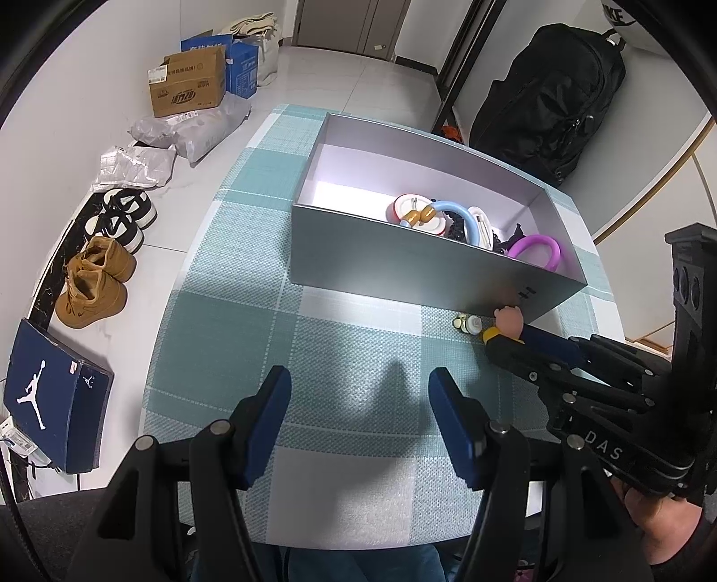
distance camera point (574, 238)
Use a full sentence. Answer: Measured from the camera, point (574, 238) is 10.4 in away.
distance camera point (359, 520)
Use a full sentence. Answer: Measured from the camera, point (359, 520) is 4.3 in away.
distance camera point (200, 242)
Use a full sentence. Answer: Measured from the camera, point (200, 242) is 6.1 in away.
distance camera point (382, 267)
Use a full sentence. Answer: Measured from the camera, point (382, 267) is 5.4 in away.
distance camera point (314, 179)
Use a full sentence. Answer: Measured from the camera, point (314, 179) is 7.4 in away.
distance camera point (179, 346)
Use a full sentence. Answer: Measured from the camera, point (179, 346) is 5.0 in away.
